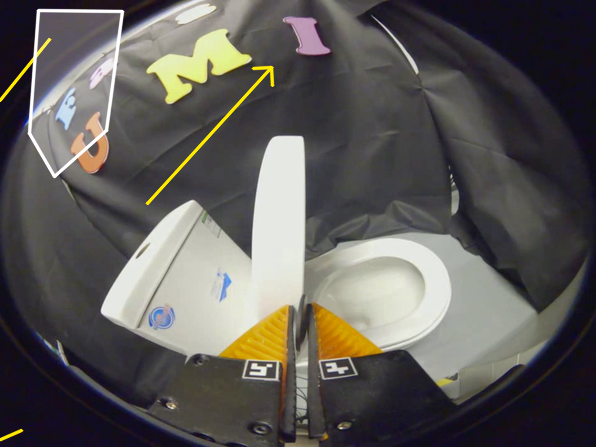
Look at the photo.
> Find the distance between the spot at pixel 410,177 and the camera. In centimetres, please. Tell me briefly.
About 90.4 cm.
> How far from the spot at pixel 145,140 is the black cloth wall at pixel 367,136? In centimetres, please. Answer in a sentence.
It comes to 103.0 cm.
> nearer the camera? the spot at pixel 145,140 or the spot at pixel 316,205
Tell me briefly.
The spot at pixel 145,140, by the look of it.
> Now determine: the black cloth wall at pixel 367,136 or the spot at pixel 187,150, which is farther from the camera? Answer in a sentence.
The black cloth wall at pixel 367,136 is more distant.
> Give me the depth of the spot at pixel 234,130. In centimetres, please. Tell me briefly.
72.4 cm or so.
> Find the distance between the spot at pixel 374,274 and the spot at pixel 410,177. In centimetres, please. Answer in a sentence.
They're about 74.7 cm apart.
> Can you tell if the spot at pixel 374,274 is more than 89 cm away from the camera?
No
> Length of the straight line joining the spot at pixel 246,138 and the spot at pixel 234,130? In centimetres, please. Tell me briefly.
6.8 cm
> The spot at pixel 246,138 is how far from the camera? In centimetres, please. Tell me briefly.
Estimated at 76.2 cm.
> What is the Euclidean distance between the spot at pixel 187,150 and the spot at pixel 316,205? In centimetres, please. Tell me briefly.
72.4 cm or so.
